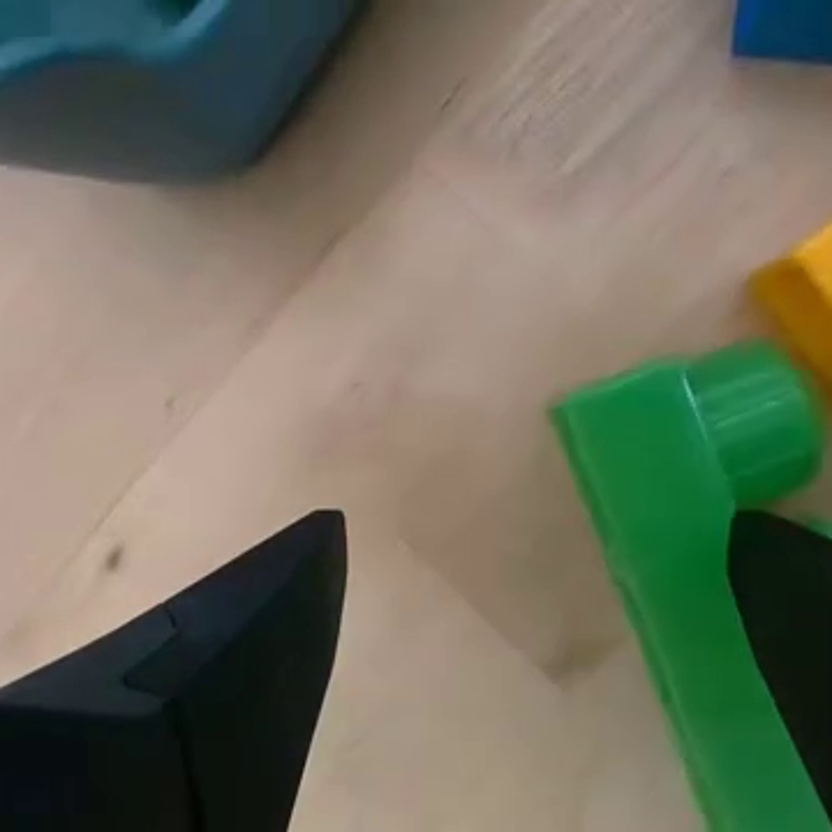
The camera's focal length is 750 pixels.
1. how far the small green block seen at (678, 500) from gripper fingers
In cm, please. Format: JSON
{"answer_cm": 2.2}
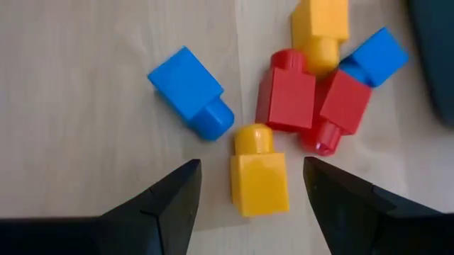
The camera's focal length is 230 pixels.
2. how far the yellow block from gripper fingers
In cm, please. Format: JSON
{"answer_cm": 3.5}
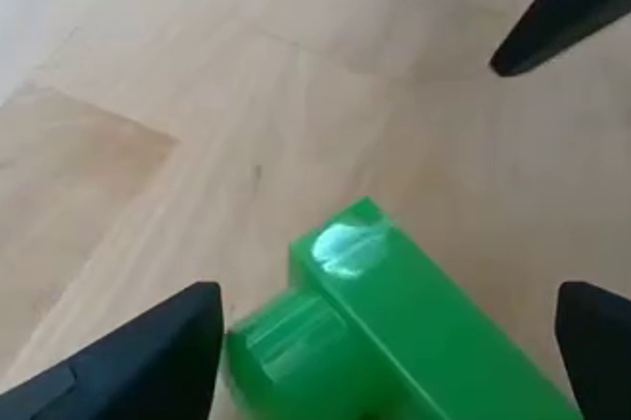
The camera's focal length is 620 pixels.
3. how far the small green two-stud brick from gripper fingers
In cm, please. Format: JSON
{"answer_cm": 1.9}
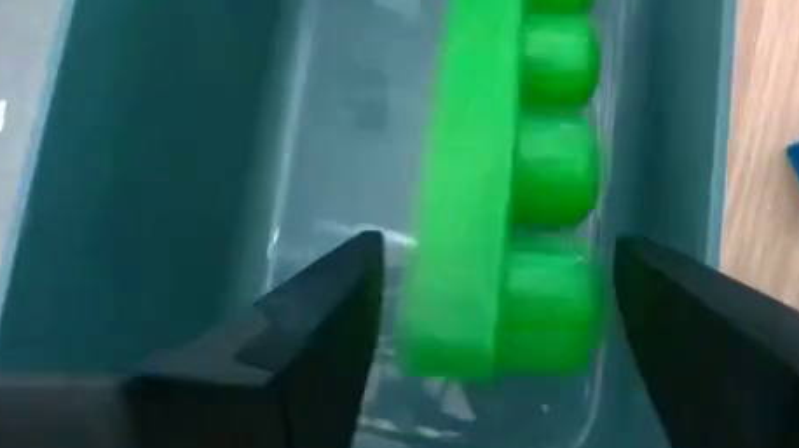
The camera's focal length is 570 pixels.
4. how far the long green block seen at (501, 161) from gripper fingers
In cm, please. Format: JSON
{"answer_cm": 2.0}
